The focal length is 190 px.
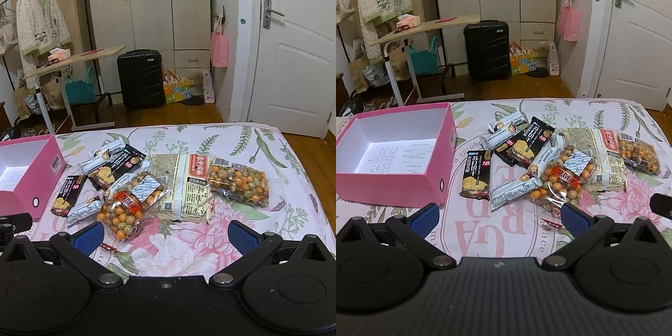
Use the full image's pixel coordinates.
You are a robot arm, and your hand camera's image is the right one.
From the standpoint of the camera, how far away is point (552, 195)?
33.6 cm

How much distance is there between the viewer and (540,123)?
0.45 meters

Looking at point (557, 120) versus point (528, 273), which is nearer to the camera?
point (528, 273)

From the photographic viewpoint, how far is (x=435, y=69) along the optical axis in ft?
4.74

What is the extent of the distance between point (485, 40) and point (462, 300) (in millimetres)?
1623

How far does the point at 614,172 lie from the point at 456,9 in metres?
1.68

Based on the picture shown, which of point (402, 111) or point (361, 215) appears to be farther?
point (402, 111)

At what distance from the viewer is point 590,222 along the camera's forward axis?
0.10m

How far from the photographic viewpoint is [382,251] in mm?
57

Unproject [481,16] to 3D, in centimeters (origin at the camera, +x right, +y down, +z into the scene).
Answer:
(-18.3, -129.5, 127.4)

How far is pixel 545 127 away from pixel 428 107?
0.910 feet

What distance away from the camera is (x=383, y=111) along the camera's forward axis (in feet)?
1.30

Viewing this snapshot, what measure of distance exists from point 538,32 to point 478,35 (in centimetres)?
63.0

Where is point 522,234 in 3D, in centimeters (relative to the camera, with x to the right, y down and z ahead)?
(3.2, 11.4, 31.9)

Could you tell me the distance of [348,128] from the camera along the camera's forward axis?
36.8 centimetres

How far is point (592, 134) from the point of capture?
40.9 centimetres

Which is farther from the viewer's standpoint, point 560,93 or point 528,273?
point 560,93
